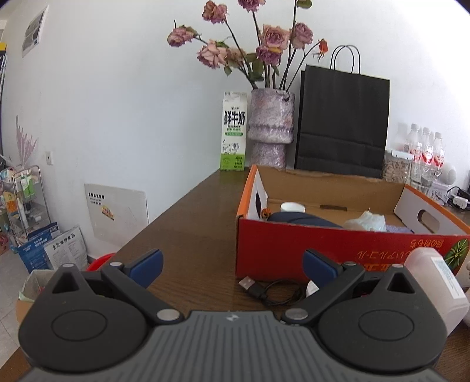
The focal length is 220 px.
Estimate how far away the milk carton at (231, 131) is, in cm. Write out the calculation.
Real size ≈ 7.1 cm
Edge pixels: (221, 131), (246, 132)
Size in the image = sqrt((246 - 221)^2 + (132 - 131)^2) = 25 px
Distance from the camera = focal length * real size / size in the image = 220 * 7.1 / 25 = 62.5 cm
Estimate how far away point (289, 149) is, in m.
0.649
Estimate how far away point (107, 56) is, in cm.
71.2
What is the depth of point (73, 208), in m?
1.068
